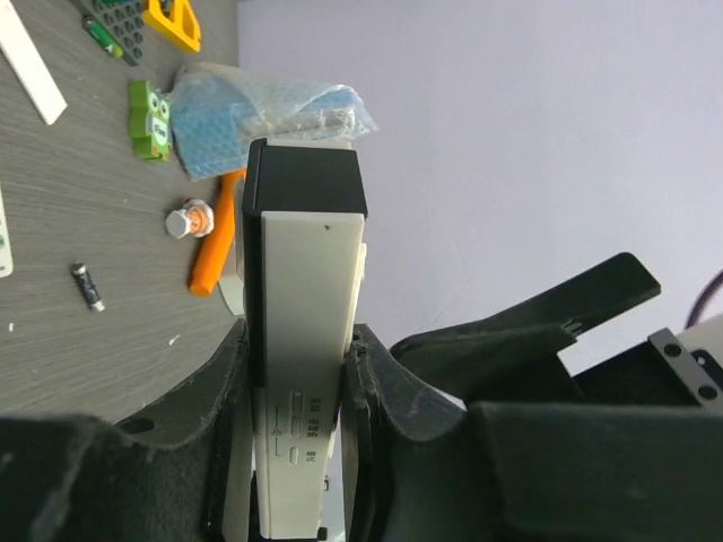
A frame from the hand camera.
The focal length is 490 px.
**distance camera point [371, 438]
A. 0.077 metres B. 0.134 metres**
A

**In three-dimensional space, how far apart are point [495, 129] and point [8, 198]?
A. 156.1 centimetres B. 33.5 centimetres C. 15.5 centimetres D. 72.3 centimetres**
D

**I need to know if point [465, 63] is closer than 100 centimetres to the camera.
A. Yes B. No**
A

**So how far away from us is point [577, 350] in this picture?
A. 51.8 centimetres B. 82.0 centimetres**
B

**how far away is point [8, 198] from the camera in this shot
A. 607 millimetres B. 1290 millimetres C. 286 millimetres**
C

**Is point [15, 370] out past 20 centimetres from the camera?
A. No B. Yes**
B

